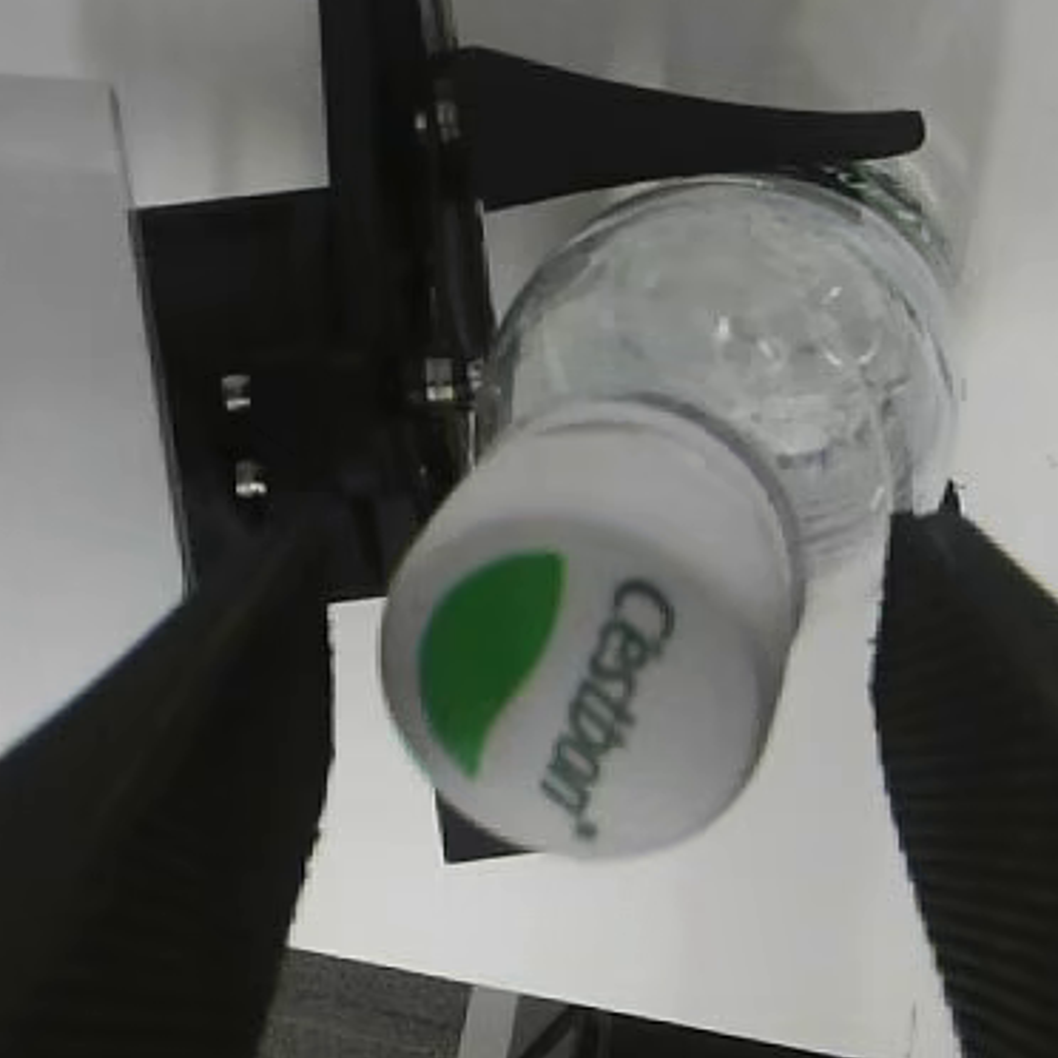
depth of the bottle
(in centimeters) -> about 15.9 cm
Determine the physical width of the white cap. (in centimeters) -> about 3.1 cm
What's the spatial distance between the bottle seen at [743, 376] and the white cap seen at [592, 612] (centimeters)? -> about 5.8 cm
Depth estimate for the white cap, please. (in centimeters) -> about 10.6 cm
